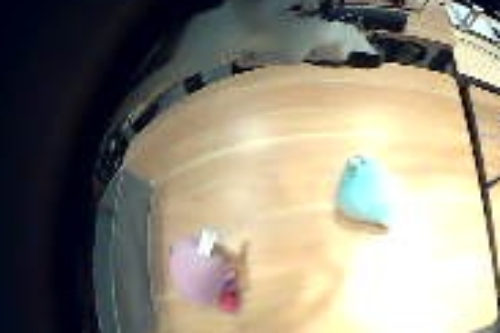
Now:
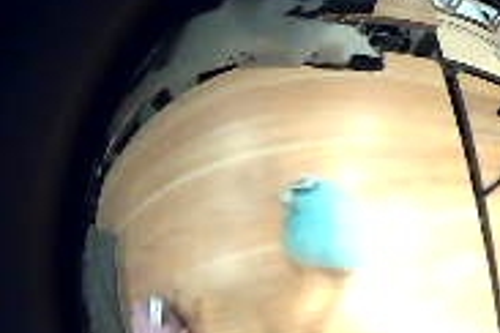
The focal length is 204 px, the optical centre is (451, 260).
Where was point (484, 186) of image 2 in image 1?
[487, 180]
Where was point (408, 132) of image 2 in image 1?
[429, 132]
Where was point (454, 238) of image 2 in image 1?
[462, 216]
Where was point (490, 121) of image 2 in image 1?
[494, 127]
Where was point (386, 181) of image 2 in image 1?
[412, 168]
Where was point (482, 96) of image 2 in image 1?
[487, 106]
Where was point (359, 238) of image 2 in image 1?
[394, 201]
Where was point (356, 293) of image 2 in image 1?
[384, 249]
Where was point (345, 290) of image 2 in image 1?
[376, 246]
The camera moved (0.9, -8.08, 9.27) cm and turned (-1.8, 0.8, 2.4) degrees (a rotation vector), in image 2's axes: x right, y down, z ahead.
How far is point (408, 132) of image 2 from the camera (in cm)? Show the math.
In image 1: (429, 132)
Lens distortion: too large to triangulate
Depth ≈ 35.1 cm
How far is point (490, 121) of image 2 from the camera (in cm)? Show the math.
In image 1: (494, 127)
Lens distortion: too large to triangulate
Depth ≈ 51.4 cm
